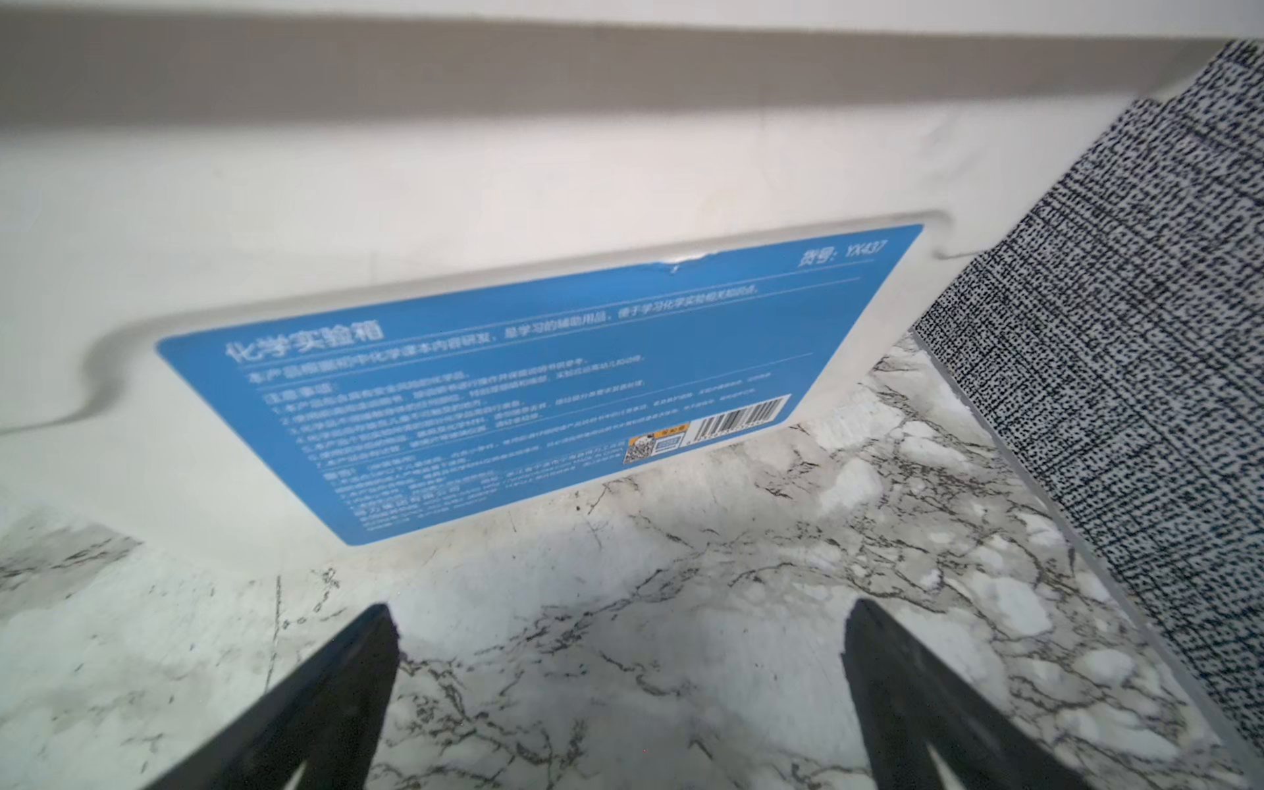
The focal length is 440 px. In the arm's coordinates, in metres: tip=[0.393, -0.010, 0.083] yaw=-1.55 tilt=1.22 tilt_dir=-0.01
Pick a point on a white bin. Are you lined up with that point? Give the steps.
White bin: pixel (287, 160)
Where the gripper would land if lowered vertically: (588, 698)
Error right in the image ≈ -0.049 m
Error up in the image ≈ 0.033 m
Image right, in the arm's axes = (cos(yaw), sin(yaw)) = (cos(-1.55), sin(-1.55)) = (0.021, -1.000)
Image up, in the arm's axes = (-sin(yaw), cos(yaw)) = (1.000, 0.021)
Move = error right × image right + error up × image up = -0.049 × (0.021, -1.000) + 0.033 × (1.000, 0.021) = (0.032, 0.050) m
Goal = tip + move = (0.393, -0.010) + (0.032, 0.050) = (0.425, 0.040) m
Length of the move = √(0.032² + 0.050²) = 0.059 m
Lined up (within 0.02 m)? 0.059 ≥ 0.02, so no
